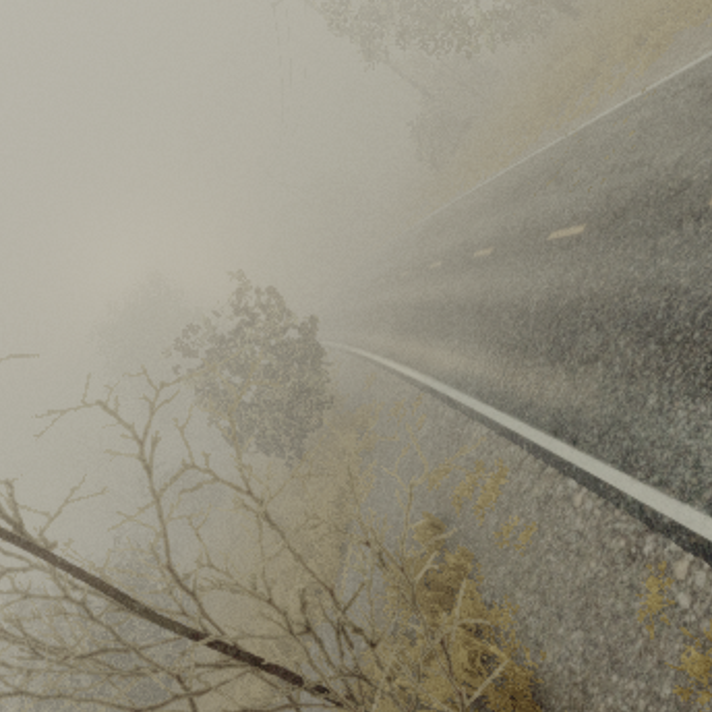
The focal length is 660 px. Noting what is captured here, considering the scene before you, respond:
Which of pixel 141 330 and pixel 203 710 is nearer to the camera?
pixel 203 710

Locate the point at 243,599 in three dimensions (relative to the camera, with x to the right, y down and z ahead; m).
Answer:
(-3.22, 7.01, 21.03)

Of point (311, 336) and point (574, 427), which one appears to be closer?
point (574, 427)

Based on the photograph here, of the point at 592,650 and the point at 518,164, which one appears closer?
the point at 592,650

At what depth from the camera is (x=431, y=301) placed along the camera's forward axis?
19457 mm

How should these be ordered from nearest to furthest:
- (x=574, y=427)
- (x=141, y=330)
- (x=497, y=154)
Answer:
1. (x=574, y=427)
2. (x=497, y=154)
3. (x=141, y=330)

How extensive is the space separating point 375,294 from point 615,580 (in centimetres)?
2523

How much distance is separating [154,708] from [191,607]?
24.2 m

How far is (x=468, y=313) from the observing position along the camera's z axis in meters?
15.2

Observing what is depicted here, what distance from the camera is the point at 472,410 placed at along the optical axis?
12.0 meters

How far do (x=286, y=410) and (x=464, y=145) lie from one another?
16.7 metres

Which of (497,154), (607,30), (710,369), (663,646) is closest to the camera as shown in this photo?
(663,646)

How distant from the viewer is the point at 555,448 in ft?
28.1

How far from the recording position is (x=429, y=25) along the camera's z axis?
2360 centimetres

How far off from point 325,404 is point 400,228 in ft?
66.7

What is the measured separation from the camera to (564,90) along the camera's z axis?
18.6m

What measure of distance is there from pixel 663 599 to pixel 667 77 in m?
10.0

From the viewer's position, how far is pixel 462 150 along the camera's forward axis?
31.8 metres

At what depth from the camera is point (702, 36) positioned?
1165 centimetres

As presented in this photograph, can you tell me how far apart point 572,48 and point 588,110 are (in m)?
5.81
